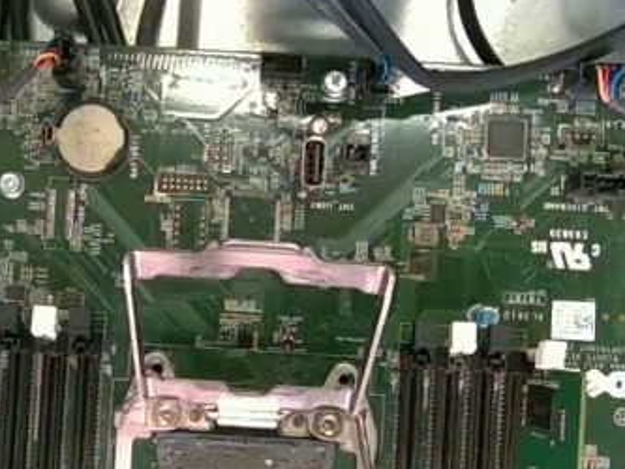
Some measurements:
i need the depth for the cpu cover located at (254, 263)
In this image, the depth of the cpu cover located at (254, 263) is roughly 21.1 cm.
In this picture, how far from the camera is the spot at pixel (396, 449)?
Relative to the camera, the spot at pixel (396, 449) sits at a depth of 21.5 cm.
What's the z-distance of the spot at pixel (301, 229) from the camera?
The depth of the spot at pixel (301, 229) is 22.3 cm.
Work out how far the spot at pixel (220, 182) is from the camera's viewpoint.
Measured from the camera, the spot at pixel (220, 182) is 22.2 cm away.
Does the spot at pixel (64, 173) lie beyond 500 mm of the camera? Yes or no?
no
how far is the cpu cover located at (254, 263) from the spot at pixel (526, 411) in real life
Straight-line distance, the spot at pixel (526, 411) to the cpu cover located at (254, 263): 8.7 cm.
